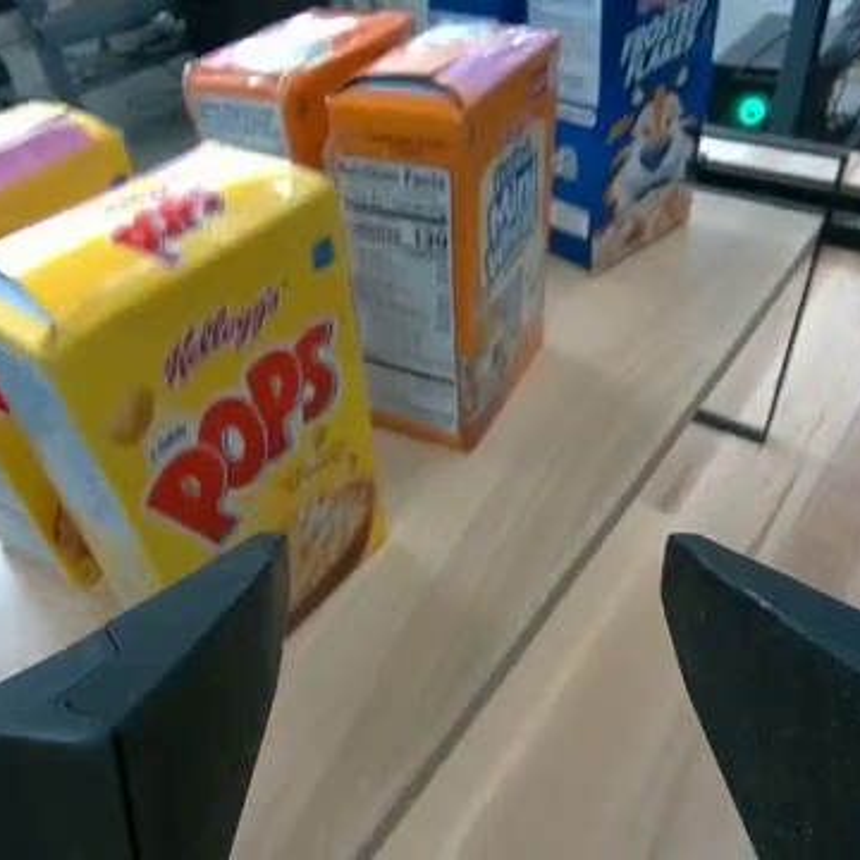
The blue cereal box at x=636, y=44 is the target. Which way does the orange box at x=259, y=84 have to move in the image to reach it, right or left?
Right
Should the orange box at x=259, y=84 go down or up in the frame in order to reach the yellow cereal box at x=154, y=311?
Down
Assuming the gripper stays put, which way should the yellow cereal box at x=154, y=311 be moved to align with it? Answer left or right.
Right
The orange box at x=259, y=84 is the goal; which way does the yellow cereal box at x=154, y=311 move relative to the camera: farther or closer?
Farther
The yellow cereal box at x=154, y=311 is the target. Does the blue cereal box at x=636, y=44 need to go farther from the camera or closer to it to reach it? Answer with one word.
Closer
